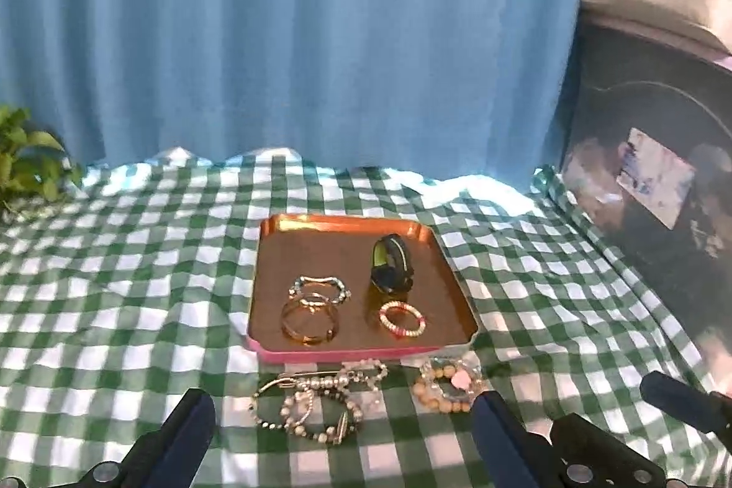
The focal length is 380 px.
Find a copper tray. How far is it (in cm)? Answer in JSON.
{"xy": [316, 246], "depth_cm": 53.3}
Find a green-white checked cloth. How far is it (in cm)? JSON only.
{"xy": [65, 327], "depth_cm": 37.2}
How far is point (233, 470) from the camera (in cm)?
28.5
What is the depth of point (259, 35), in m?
0.546
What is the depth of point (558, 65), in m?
0.513
